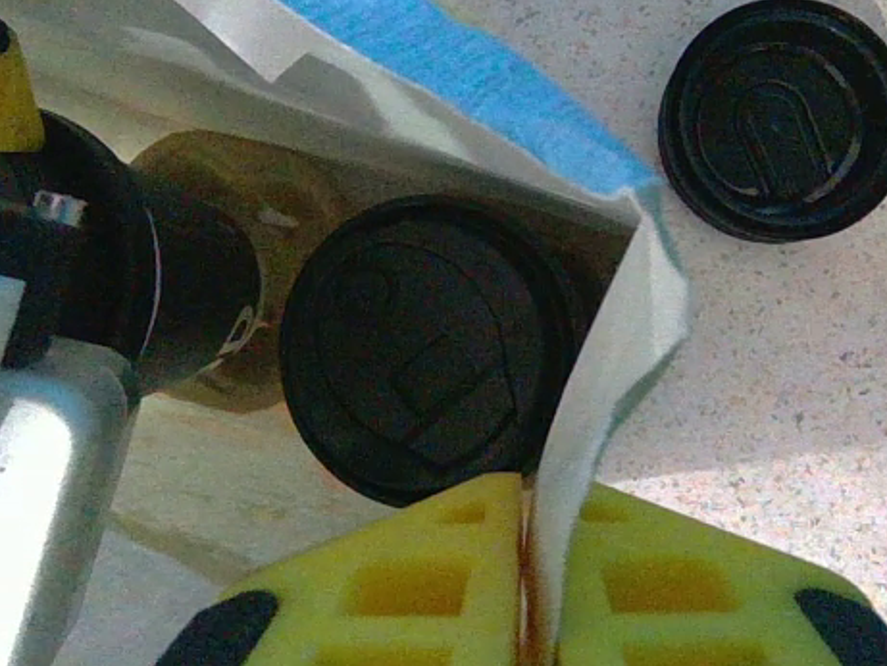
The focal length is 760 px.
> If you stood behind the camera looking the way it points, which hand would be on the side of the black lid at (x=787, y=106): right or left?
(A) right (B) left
(A) right
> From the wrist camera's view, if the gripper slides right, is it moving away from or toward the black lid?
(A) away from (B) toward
(B) toward
